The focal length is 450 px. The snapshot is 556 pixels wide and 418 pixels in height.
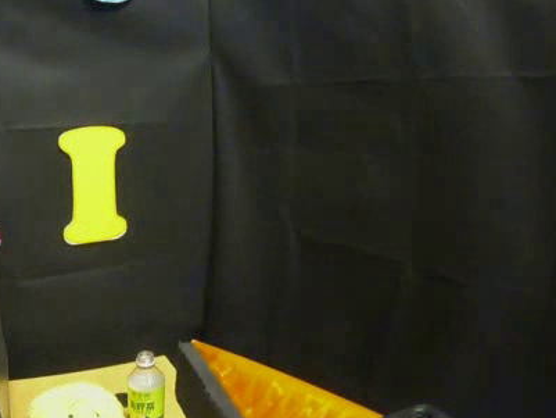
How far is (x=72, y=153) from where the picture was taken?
892mm

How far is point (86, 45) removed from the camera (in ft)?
2.828

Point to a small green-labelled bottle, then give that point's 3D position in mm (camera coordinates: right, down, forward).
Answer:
[146, 395], at (-173, 335, 639)

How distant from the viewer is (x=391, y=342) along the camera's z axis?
2.877 ft

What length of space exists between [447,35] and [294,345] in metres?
0.802

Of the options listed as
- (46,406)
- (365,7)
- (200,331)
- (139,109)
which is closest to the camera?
(46,406)

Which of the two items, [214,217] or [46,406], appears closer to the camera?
[46,406]

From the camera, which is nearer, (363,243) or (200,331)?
(363,243)

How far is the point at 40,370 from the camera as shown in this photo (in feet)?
3.105

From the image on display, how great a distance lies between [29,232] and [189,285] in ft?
1.489

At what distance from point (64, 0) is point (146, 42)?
0.221 m

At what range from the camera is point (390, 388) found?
2.874ft

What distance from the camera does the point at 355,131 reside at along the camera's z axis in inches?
34.76

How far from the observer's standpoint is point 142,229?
1043mm

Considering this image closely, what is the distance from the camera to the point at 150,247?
106.7 centimetres

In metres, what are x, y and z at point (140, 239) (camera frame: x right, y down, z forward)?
(-0.322, 0.085, 1.045)

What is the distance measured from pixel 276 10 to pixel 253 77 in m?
0.186

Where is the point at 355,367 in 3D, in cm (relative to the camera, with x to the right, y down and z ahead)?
(20.2, 38.2, 94.2)
